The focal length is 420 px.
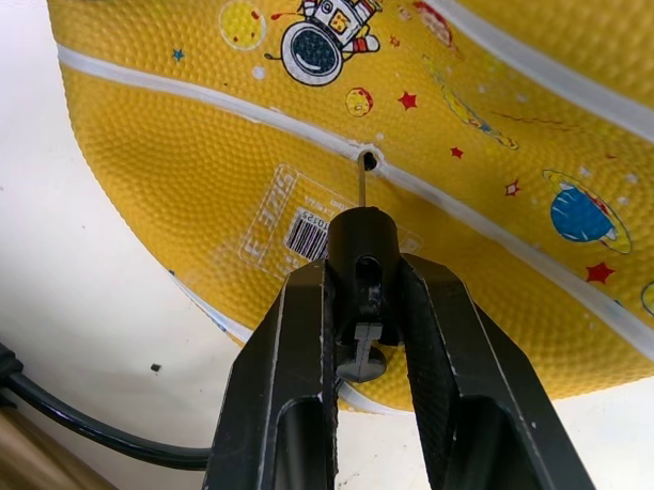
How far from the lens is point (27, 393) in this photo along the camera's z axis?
0.182 meters

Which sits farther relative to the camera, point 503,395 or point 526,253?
point 526,253

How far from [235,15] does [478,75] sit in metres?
0.066

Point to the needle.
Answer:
[362, 185]

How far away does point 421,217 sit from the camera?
119 millimetres

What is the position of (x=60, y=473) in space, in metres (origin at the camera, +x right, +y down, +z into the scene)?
(-0.112, 0.096, 0.174)

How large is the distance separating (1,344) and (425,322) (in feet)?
0.674

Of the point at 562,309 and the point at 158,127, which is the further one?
the point at 158,127

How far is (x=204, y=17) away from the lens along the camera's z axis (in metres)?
0.110

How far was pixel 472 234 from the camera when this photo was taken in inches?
4.33

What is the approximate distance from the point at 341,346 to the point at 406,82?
6.9cm

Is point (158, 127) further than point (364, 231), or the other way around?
point (158, 127)

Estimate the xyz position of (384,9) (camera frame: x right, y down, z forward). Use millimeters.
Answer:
(14, -57, 100)

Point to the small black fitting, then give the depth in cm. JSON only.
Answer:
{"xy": [362, 242], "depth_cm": 9.4}

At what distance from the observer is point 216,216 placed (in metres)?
0.124

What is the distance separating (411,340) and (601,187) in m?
0.052

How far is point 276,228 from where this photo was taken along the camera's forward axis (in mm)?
126

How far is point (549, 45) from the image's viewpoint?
0.223 feet

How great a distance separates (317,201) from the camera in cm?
12.6
